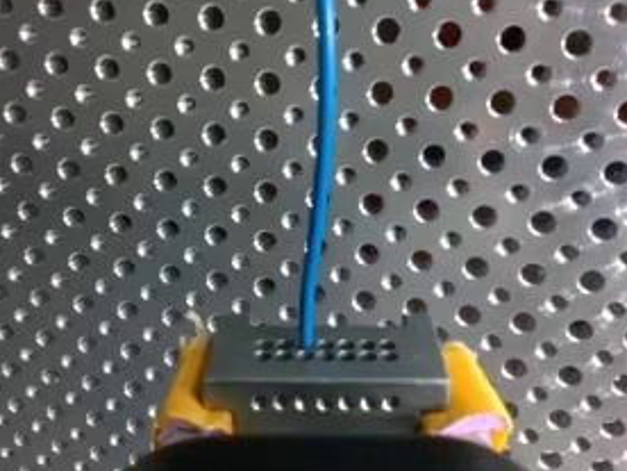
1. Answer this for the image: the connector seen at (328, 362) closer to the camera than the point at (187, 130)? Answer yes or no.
yes
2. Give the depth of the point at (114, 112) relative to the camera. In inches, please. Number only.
10.2
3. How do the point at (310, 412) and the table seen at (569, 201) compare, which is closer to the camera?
point at (310, 412)
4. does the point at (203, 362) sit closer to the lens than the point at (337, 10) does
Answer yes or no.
yes
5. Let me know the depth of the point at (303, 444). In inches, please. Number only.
3.3
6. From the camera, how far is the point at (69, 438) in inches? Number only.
12.8
